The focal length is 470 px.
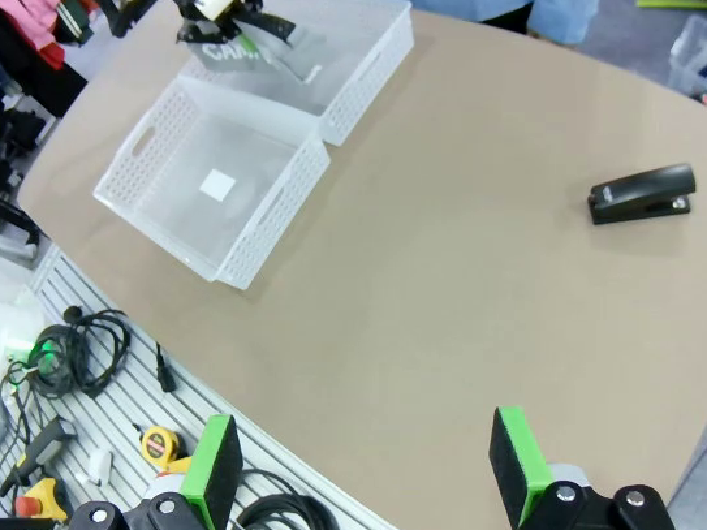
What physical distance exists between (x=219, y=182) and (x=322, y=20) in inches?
11.75

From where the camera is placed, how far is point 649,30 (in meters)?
1.512

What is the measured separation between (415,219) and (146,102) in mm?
562

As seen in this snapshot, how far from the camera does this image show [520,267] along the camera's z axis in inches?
18.24

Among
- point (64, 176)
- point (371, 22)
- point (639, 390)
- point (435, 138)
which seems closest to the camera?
point (639, 390)

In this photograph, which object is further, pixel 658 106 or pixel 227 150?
pixel 227 150

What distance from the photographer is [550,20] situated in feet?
1.983

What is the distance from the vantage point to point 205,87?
2.003 feet

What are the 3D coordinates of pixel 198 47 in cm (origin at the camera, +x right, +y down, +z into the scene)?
(-20.6, -29.1, 56.4)

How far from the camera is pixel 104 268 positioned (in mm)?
653

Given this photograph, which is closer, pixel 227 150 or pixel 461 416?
pixel 461 416

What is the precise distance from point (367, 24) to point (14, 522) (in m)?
0.920

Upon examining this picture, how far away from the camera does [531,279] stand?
1.493 feet

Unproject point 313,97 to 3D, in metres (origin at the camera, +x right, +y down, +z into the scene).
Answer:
(-0.056, -0.233, 0.630)

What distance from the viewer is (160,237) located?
53.4 centimetres

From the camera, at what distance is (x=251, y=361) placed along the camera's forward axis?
0.521 metres

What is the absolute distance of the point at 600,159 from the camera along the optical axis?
0.472 metres

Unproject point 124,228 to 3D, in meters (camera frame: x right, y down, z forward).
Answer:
(-0.350, -0.059, 0.668)

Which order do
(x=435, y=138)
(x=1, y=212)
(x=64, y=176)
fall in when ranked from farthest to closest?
(x=1, y=212), (x=64, y=176), (x=435, y=138)

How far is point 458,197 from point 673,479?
1.224ft

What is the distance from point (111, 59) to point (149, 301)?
633 millimetres

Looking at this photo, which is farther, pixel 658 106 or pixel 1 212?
pixel 1 212

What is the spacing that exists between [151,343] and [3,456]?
0.512 meters
